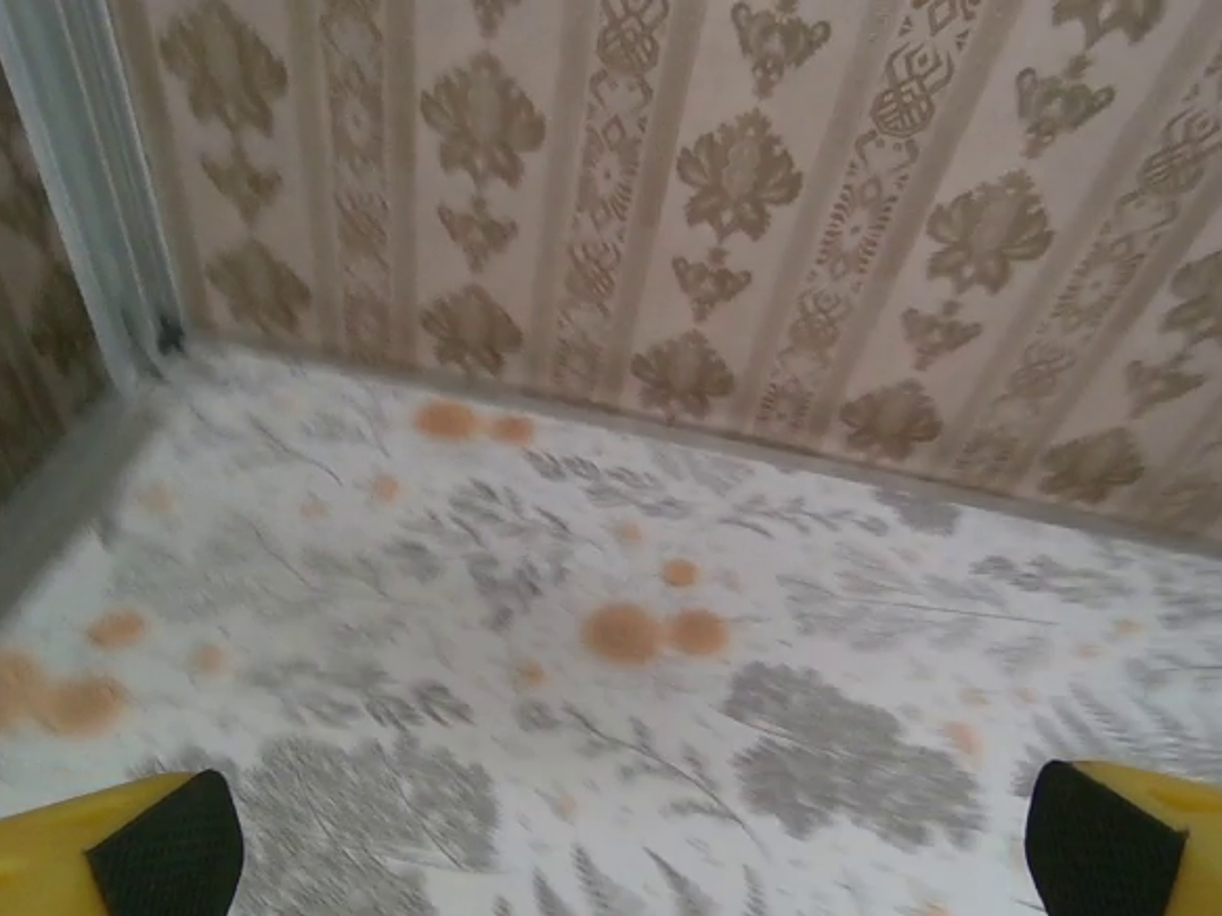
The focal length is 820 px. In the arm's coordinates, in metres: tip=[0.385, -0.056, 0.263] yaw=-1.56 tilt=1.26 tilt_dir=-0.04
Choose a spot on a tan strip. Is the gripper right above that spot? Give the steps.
Tan strip: at (870, 47)
Going straight down, the gripper lands: below the picture
Error right in the picture: about 0.125 m
Error up in the picture: about 0.392 m
Picture right, in the arm's axes = (cos(yaw), sin(yaw)) = (cos(-1.56), sin(-1.56)) = (0.011, -1.000)
Picture up, in the arm's axes = (-sin(yaw), cos(yaw)) = (1.000, 0.011)
Move = error right * picture right + error up * picture up = 0.125 * (0.011, -1.000) + 0.392 * (1.000, 0.011) = (0.393, -0.121) m
Target = tip + move = (0.385, -0.056) + (0.393, -0.121) = (0.778, -0.177) m
Length of the move = sqrt(0.393^2 + (-0.121)^2) = 0.411 m
Lined up (within 0.02 m)? 0.411 >= 0.02, so no
